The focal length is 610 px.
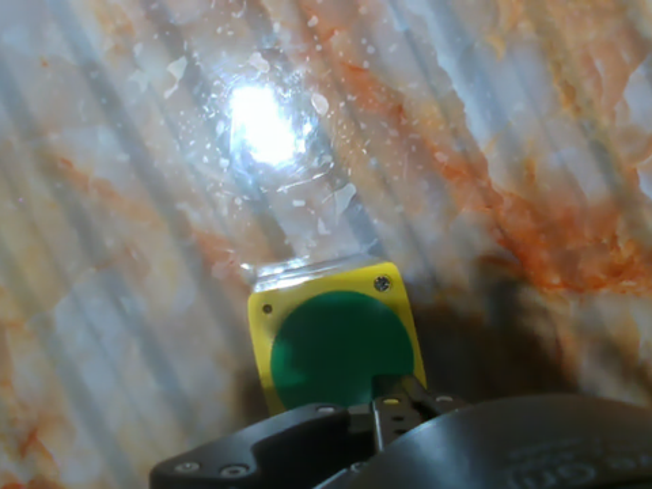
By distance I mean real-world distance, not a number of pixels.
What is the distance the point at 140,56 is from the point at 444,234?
0.628 ft

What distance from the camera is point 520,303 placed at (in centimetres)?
35.2

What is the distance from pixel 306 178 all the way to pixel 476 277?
0.110 m

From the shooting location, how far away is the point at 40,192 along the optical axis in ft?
1.065

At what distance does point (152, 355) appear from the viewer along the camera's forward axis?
0.336m

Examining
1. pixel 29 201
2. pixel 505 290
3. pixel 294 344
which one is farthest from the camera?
pixel 505 290

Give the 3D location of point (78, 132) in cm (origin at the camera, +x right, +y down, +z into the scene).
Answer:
(-13.3, -6.0, 32.4)

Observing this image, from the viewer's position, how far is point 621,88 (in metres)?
0.348

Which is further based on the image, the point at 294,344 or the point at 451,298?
the point at 451,298

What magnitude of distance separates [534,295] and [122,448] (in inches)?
9.68

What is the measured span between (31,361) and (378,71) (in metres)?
0.247

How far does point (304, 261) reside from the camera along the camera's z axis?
1.116 ft

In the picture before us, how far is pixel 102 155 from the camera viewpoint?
326 millimetres

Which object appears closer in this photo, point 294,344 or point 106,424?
point 294,344

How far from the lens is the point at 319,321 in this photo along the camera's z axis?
0.255 meters

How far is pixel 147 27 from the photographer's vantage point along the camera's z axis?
323mm

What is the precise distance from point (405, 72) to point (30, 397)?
0.272 meters

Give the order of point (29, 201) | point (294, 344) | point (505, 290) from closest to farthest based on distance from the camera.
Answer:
1. point (294, 344)
2. point (29, 201)
3. point (505, 290)

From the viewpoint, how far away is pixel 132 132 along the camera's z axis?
327 mm

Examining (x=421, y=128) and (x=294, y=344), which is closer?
(x=294, y=344)

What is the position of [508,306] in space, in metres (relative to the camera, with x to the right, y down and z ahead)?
(0.102, 0.035, 0.352)

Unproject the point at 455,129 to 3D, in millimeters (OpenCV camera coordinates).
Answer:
(71, -63, 342)

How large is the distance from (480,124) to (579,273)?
10.1cm
